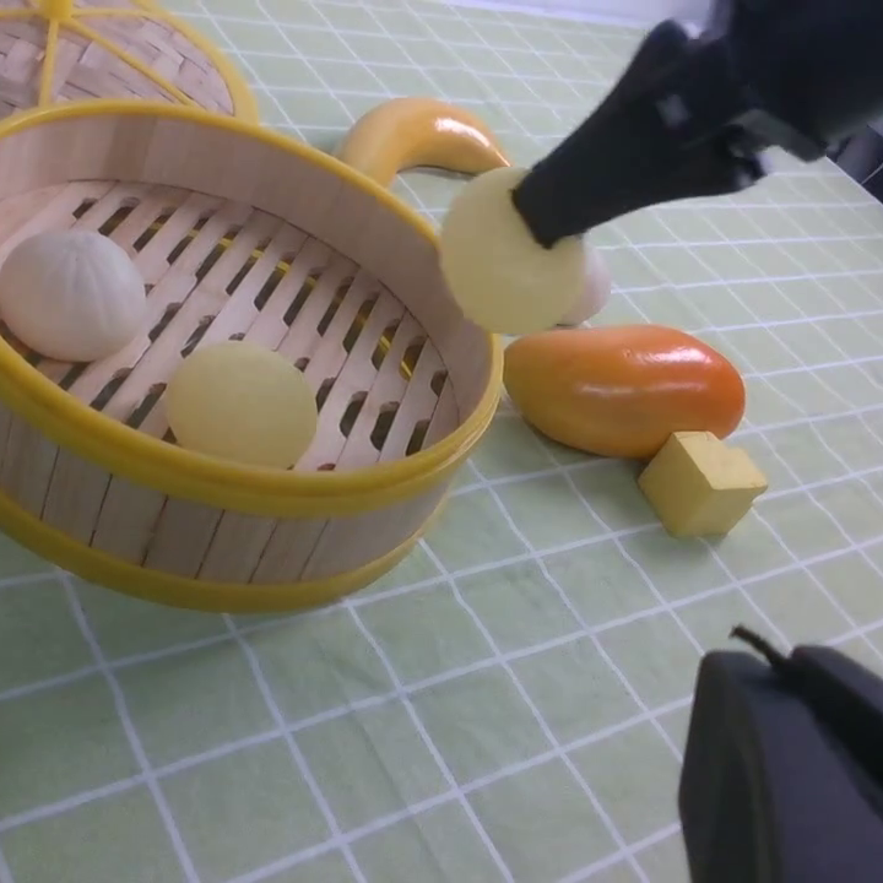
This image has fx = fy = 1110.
### the yellow cube, width
A: 16 mm B: 29 mm C: 51 mm
C

### the depth at the yellow cube?
A: 494 mm B: 1035 mm
A

